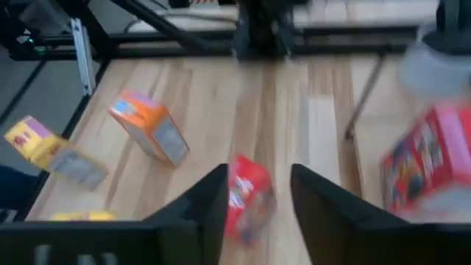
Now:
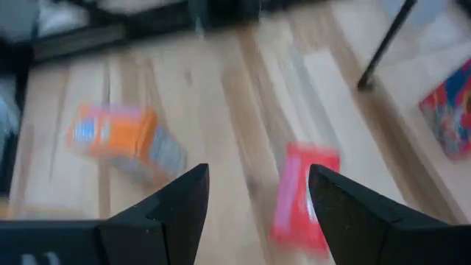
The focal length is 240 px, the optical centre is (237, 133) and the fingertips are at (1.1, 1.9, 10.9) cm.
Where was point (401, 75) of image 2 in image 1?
[374, 134]
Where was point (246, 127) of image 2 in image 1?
[240, 141]
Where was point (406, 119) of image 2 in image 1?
[362, 171]
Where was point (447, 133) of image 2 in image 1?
[387, 192]
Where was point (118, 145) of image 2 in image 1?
[136, 123]
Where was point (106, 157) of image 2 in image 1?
[128, 129]
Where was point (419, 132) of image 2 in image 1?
[367, 185]
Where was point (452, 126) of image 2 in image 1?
[391, 187]
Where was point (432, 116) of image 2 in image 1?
[382, 175]
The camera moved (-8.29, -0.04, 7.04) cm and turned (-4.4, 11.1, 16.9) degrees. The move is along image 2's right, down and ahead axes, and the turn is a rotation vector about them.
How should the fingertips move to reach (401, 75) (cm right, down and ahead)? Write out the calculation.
Same point in image 1: (374, 134)
Lens distortion: small
Corrected for the turn = (374, 134) rotated by (4.4, -11.1, -16.9) degrees = (312, 86)
Shift in x = 312 - 401 = -89 px
Pixels from centre = 312 - 237 = 75 px
Depth = (focal length · move right - pixels from centre · move ahead) / shift = (240 · (-8.29) - 75 · 7.04) / (-89) = (-1989.6 - 528) / (-89) = -2517.6 / (-89) = 28.3 cm
Right of the camera ≈ 19.6 cm
Down from the camera ≈ -7.0 cm
From the fingertips = (right, down, depth) - fingertips = (19.6, -7.0, 28.3) - (1.1, 1.9, 10.9) = (18.5, -8.9, 17.4) cm
Is that point where the fingertips would close? no
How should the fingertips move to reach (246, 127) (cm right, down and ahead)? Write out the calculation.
Same point in image 1: (240, 141)
Lens distortion: small
Corrected for the turn = (240, 141) rotated by (4.4, -11.1, -16.9) degrees = (193, 128)
Shift in x = 193 - 246 = -53 px
Pixels from centre = 193 - 237 = -44 px
Depth = (focal length · move right - pixels from centre · move ahead) / shift = (240 · (-8.29) - (-44) · 7.04) / (-53) = (-1989.6 - (-309.76)) / (-53) = -1679.84 / (-53) = 31.7 cm
Right of the camera = (x - centre x) · depth / focal length = (246 - 237) · 31.7 / 240 = 1.2 cm
Down from the camera = (y - centre y) · depth / focal length = (127 - 133) · 31.7 / 240 = -0.8 cm
From the fingertips = (right, down, depth) - fingertips = (1.2, -0.8, 31.7) - (1.1, 1.9, 10.9) = (0.1, -2.7, 20.8) cm
Is that point where the fingertips would close? no
